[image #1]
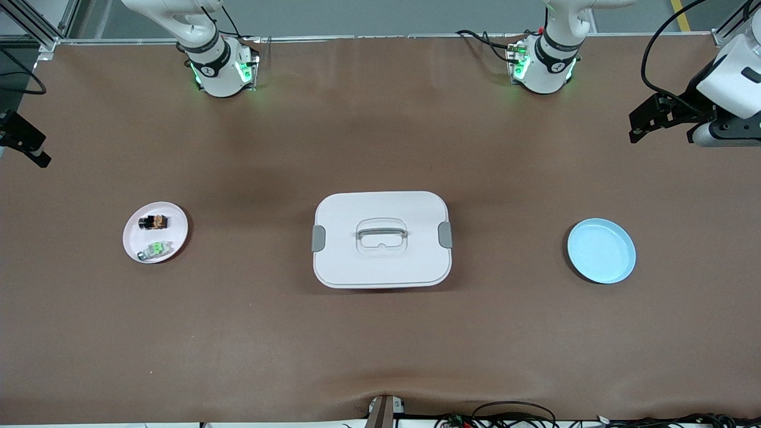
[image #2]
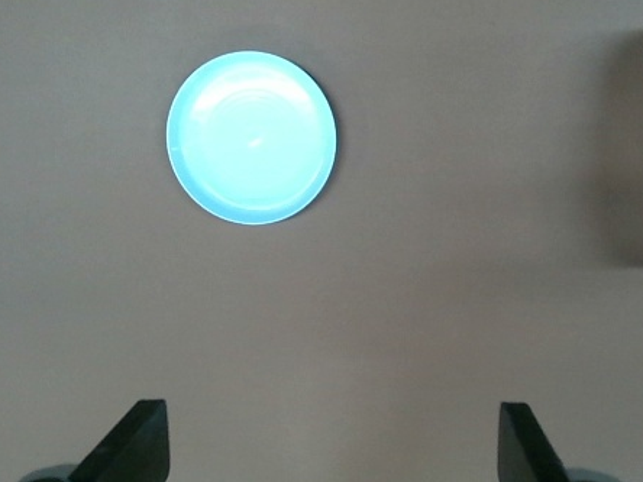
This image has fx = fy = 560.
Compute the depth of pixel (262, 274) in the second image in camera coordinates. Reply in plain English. Pixel (262, 274) in the second image sits about 25.8 in away.
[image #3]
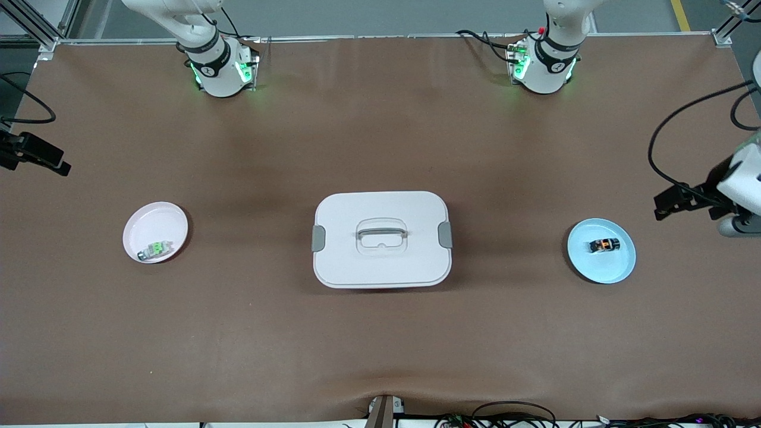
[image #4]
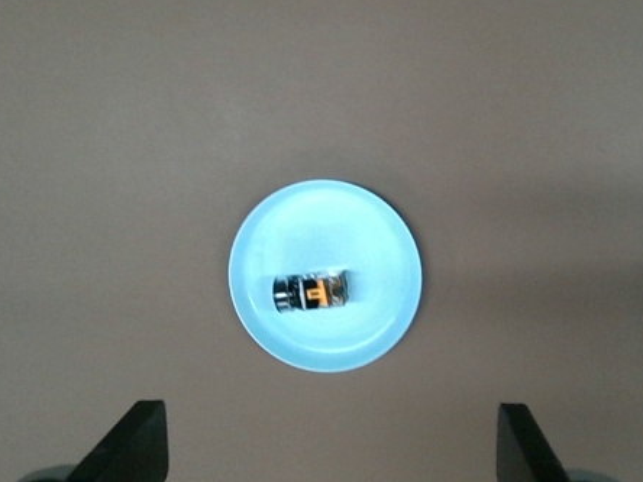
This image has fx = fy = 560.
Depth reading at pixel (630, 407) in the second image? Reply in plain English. Roughly 24.9 in.
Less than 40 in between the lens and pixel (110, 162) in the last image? yes
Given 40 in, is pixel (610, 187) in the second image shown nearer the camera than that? yes
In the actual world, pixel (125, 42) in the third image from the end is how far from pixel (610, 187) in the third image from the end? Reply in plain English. roughly 21.7 in
